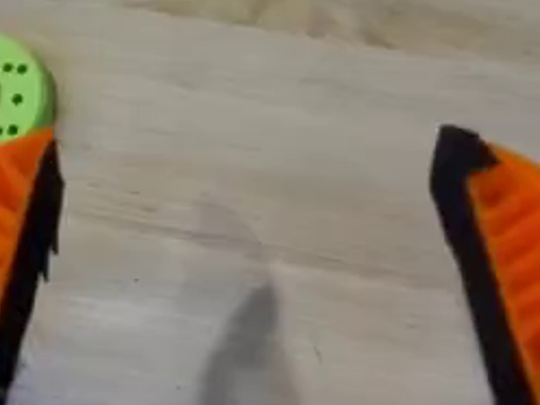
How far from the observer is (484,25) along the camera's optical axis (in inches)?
18.64

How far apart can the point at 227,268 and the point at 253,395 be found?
67 mm

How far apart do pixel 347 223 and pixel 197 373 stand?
0.114 metres

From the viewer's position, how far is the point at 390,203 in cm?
44.9

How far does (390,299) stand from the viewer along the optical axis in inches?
17.16

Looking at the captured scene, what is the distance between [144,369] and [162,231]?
0.243ft

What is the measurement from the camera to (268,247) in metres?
0.445

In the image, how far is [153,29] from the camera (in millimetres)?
481

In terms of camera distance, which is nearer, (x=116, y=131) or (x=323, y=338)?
(x=323, y=338)

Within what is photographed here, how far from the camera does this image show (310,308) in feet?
1.432

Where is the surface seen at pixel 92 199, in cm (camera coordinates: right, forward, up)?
(-10.2, 45.6, 0.2)

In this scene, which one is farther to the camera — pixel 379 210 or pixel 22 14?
pixel 22 14

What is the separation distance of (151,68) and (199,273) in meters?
0.128

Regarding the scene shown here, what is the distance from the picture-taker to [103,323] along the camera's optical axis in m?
0.438

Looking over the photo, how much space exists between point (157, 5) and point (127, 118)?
0.252 feet

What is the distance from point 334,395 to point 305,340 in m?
0.030

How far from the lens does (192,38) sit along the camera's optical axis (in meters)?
0.479

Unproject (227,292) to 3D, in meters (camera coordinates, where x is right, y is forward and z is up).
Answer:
(-0.023, 0.440, -0.049)

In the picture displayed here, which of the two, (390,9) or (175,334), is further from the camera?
(390,9)

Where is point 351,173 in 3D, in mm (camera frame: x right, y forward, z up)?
(46, 454, 17)

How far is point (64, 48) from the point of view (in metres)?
0.480
